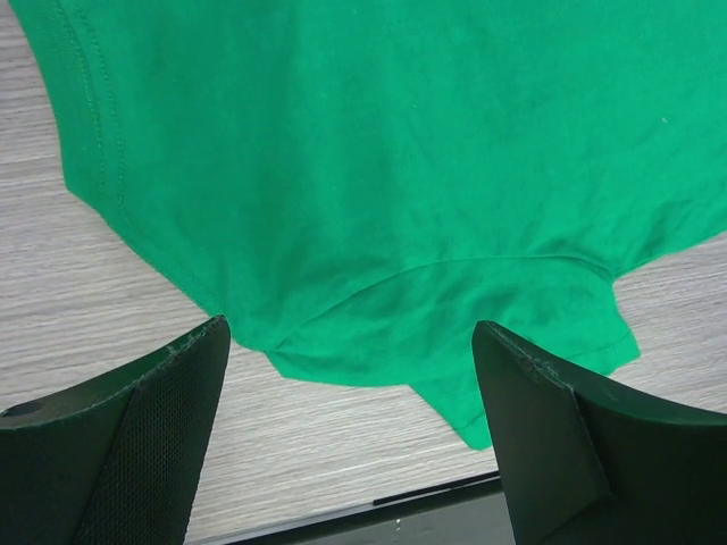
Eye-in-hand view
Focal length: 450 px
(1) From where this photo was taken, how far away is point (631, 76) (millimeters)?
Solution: 233 mm.
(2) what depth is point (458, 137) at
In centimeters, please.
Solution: 22.4 cm.
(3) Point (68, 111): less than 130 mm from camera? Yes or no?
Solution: No.
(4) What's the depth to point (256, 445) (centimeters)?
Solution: 25.9 cm.
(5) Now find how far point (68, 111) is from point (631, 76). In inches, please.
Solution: 10.8 in.
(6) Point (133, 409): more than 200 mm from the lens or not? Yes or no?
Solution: No.
